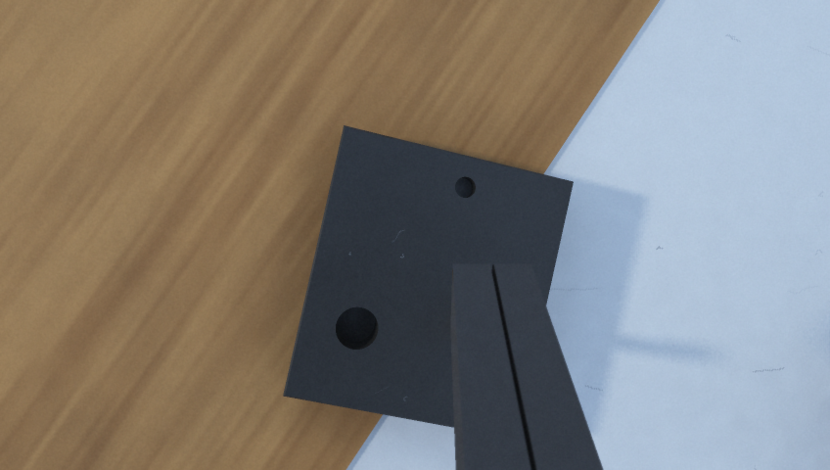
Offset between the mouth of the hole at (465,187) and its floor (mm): 4
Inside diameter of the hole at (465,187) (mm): 6
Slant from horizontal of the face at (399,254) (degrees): 0
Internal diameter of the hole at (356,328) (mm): 11
